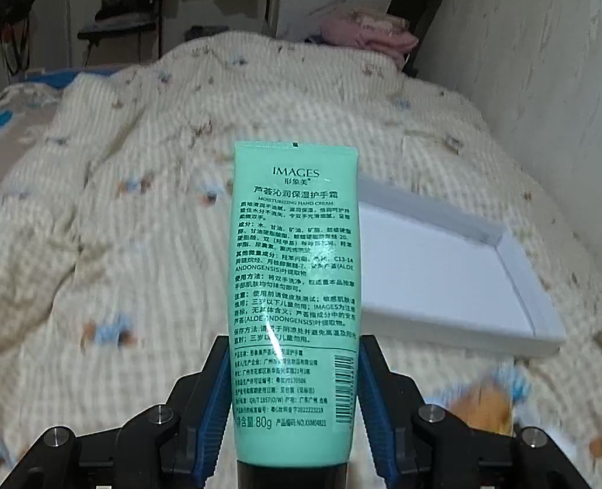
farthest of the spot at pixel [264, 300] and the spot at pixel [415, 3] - The spot at pixel [415, 3]
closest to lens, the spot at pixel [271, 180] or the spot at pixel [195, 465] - The spot at pixel [195, 465]
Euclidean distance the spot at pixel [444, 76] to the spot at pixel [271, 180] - 150 cm
